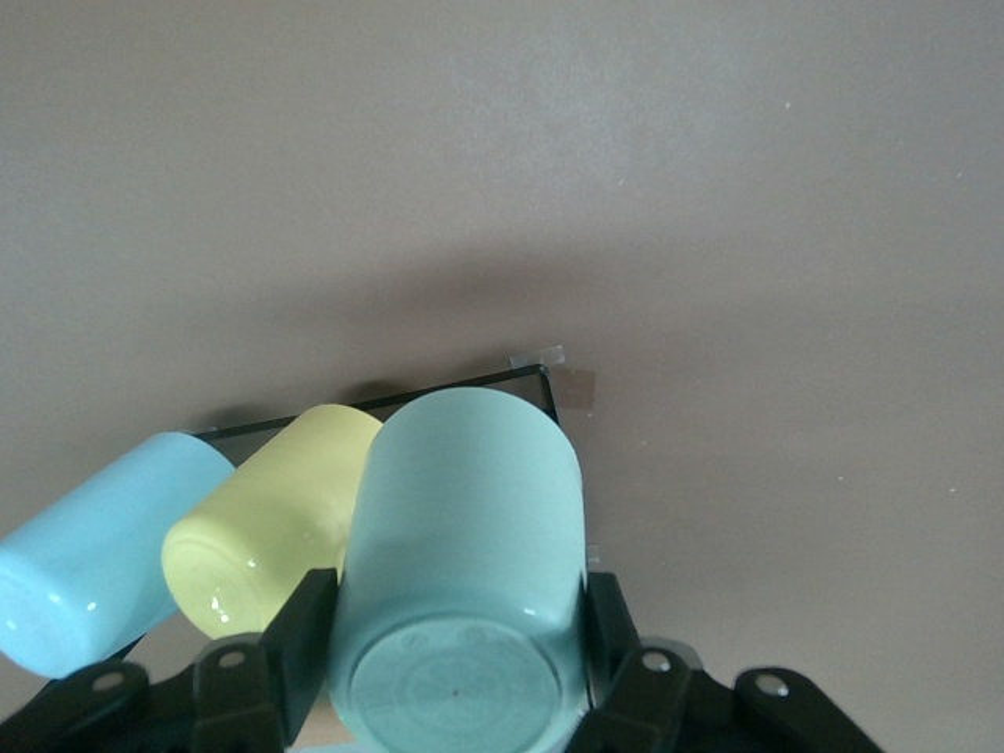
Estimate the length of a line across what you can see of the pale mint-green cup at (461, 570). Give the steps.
True size ≈ 5.8 cm
Opposite edges: (345, 570), (584, 570)
Size in the image = 584 - 345 = 239 px
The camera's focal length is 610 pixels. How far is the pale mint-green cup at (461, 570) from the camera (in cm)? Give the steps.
Distance from the camera = focal length · true size / size in the image = 610 · 5.8 / 239 = 14.8 cm
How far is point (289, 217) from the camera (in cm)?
32.4
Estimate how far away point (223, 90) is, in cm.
30.7
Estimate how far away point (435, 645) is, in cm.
12.6
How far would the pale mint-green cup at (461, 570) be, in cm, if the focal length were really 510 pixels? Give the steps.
Distance from the camera = focal length · true size / size in the image = 510 · 5.8 / 239 = 12.4 cm
